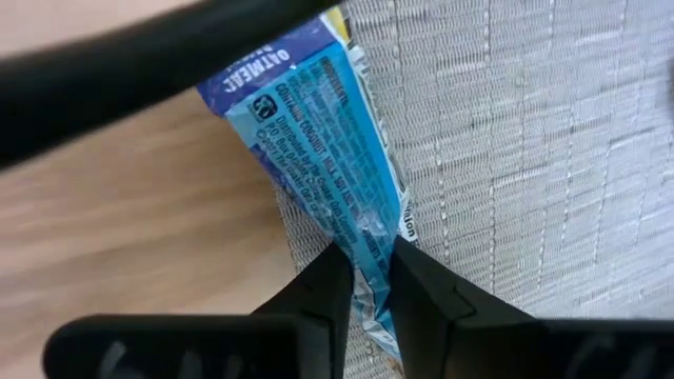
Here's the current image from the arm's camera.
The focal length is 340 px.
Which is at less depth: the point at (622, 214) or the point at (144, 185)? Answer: The point at (144, 185)
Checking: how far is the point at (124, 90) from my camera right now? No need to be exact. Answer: 0.09 m
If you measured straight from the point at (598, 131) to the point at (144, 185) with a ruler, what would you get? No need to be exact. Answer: 0.16 m
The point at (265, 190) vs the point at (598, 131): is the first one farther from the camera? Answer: No
